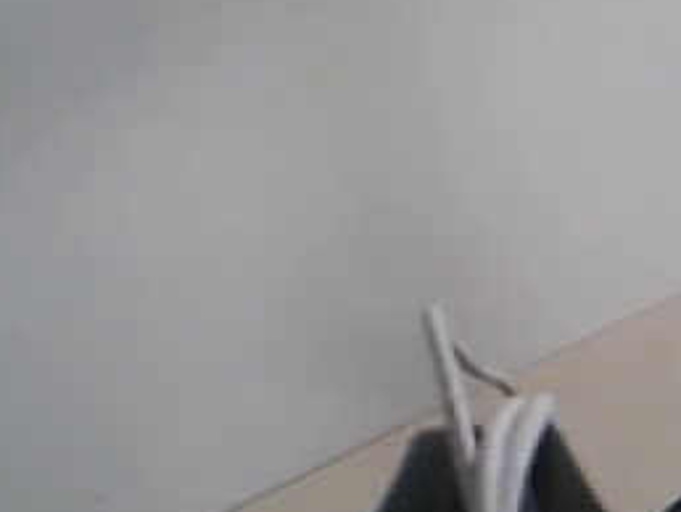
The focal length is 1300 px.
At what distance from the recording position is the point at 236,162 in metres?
0.59

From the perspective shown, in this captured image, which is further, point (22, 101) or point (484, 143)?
point (484, 143)

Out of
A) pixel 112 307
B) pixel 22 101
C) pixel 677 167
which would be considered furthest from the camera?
pixel 677 167

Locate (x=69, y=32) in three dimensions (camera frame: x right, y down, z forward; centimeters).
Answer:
(-10.7, -8.9, 52.7)

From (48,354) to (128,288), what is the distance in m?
0.04

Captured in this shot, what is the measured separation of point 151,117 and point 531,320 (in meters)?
0.27

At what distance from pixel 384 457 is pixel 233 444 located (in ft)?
0.28

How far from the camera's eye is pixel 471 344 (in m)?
0.71

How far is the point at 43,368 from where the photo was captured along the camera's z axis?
1.953 feet

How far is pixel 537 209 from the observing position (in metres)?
0.69

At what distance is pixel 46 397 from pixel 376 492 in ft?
0.59

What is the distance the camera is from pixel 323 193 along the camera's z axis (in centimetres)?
62.0

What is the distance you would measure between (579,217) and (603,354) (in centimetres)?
9.1

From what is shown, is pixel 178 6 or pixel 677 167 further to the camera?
pixel 677 167

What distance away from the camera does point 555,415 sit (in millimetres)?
711

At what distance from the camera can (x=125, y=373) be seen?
61.7cm

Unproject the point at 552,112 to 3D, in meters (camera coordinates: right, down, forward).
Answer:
(0.110, -0.074, 0.663)

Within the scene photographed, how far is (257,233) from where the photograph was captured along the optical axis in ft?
2.01

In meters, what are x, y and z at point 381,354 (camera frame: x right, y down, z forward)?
(0.022, 0.052, 0.687)

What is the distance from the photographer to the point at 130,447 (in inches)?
25.15

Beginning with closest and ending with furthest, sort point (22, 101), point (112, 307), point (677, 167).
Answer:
point (22, 101) < point (112, 307) < point (677, 167)

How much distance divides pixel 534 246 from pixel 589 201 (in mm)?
41

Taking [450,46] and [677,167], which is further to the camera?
[677,167]
